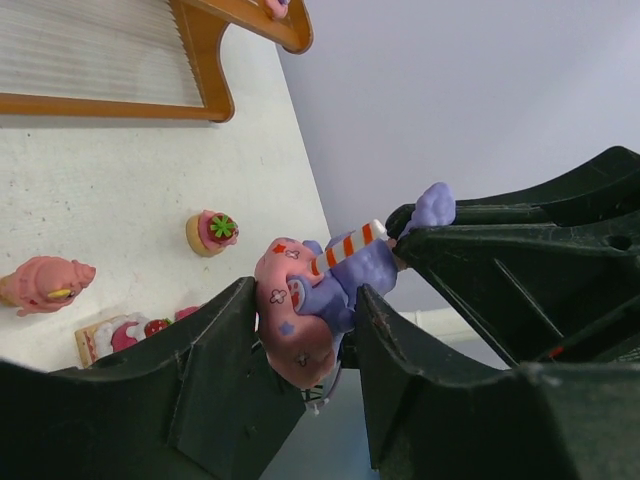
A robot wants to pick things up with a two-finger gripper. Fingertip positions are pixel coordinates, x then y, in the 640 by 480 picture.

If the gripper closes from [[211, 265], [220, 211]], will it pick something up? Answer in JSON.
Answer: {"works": true}

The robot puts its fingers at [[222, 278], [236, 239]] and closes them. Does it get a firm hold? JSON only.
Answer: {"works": false, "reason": "slips"}

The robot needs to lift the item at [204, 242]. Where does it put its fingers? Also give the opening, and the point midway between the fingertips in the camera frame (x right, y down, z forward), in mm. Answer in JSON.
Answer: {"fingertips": [[213, 263], [217, 211]], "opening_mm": 67, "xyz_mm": [-120, -9, 461]}

